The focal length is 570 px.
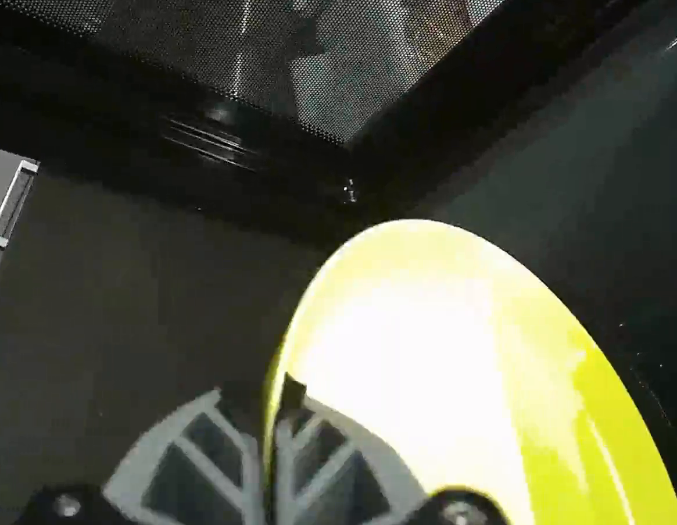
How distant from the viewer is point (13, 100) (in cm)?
24.9

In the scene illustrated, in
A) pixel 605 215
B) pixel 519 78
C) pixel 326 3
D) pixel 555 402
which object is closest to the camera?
pixel 555 402

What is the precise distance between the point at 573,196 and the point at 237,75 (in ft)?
0.779

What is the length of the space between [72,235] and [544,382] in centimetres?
23.8

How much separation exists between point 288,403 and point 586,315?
18.20 inches

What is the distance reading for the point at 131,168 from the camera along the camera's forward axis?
30.2 cm

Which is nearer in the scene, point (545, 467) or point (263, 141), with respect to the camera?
point (545, 467)

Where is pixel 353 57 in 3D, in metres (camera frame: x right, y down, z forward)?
(0.009, -0.105, 0.287)

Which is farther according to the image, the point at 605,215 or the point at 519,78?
the point at 605,215

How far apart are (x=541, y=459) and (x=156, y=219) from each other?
0.239 m

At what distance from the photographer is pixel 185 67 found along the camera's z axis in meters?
0.272

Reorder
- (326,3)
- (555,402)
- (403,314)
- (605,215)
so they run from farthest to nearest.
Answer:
(605,215), (326,3), (555,402), (403,314)

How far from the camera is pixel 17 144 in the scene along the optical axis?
0.886 ft

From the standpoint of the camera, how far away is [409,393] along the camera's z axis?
186mm

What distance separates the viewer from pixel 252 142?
1.046ft

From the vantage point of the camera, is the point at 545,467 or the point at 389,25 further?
the point at 389,25

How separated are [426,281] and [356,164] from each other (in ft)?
0.550

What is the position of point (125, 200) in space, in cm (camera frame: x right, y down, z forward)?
(-12.5, -3.7, 32.0)

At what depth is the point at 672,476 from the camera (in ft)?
1.586

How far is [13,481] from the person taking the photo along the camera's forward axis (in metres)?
0.216

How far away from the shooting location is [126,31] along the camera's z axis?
24.8cm

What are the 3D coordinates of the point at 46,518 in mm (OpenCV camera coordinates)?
(-39, 35, 71)

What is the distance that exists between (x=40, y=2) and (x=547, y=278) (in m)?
0.408
